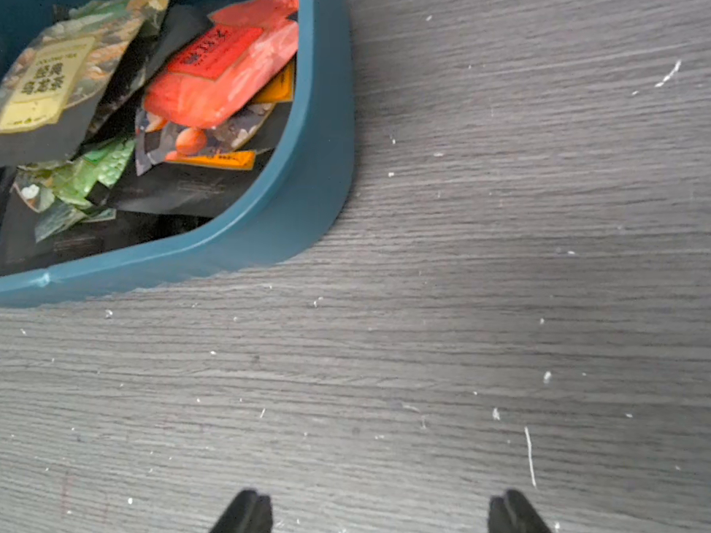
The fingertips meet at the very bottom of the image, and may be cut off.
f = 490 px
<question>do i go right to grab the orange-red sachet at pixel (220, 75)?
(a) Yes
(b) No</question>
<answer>b</answer>
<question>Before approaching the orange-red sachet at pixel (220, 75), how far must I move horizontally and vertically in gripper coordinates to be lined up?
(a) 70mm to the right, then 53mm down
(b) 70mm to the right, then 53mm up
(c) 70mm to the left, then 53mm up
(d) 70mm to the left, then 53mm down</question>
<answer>c</answer>
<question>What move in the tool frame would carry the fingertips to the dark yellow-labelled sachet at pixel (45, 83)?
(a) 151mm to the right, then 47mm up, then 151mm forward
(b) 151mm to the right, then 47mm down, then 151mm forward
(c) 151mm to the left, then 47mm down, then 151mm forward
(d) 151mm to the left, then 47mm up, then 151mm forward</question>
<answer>d</answer>
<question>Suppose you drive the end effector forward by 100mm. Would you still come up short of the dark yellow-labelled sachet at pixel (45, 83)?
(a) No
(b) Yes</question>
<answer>b</answer>
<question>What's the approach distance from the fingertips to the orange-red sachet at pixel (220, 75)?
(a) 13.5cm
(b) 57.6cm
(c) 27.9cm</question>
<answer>a</answer>
